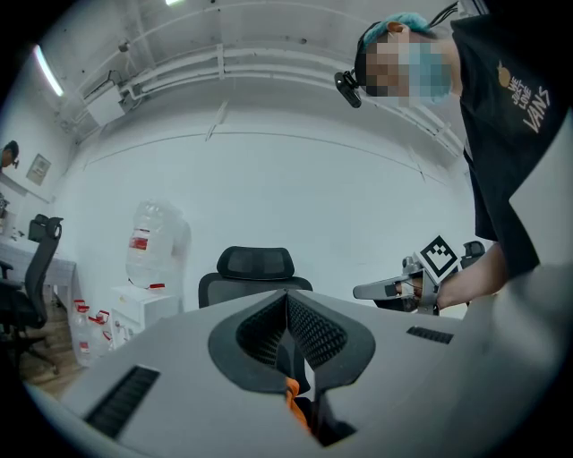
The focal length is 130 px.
Q: please estimate depth for point (x=298, y=304)
A: 8.6 centimeters
Q: quick q: point (x=253, y=148) under 200 centimeters from the cam?
A: yes
Q: what depth is point (x=403, y=193) at
A: 107.4 centimeters
Q: Does point (x=196, y=241) fall at a range of less than 100 centimeters from the camera?
A: yes
